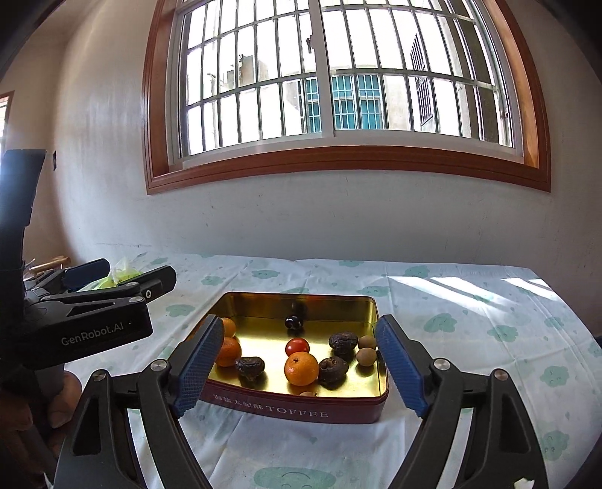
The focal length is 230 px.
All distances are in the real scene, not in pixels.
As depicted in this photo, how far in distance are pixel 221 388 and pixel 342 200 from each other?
0.560 metres

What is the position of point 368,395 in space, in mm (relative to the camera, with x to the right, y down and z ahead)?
(77, 156, 217)

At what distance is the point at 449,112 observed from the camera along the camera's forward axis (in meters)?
0.603

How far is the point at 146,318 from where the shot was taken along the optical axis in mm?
92

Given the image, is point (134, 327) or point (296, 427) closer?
point (134, 327)

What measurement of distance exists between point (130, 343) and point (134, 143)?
95.0 cm

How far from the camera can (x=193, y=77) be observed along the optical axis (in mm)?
801

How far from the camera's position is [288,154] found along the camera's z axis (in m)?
0.619

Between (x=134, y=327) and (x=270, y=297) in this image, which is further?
(x=270, y=297)

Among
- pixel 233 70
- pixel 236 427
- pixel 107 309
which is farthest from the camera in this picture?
pixel 233 70

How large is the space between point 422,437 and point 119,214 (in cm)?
139.5

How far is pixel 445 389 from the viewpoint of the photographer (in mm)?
57

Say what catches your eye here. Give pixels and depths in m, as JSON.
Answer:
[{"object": "small dark round fruit", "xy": [294, 322], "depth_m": 0.332}, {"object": "red tomato", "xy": [297, 347], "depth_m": 0.275}, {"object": "red toffee tin", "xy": [297, 410], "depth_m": 0.186}]

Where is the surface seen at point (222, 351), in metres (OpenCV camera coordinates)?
(-0.096, 0.118, 0.262)

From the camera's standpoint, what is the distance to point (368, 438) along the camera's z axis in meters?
0.167

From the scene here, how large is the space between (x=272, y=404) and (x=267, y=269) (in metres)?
0.386

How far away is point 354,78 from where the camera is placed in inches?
25.88

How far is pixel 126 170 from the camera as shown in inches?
33.22
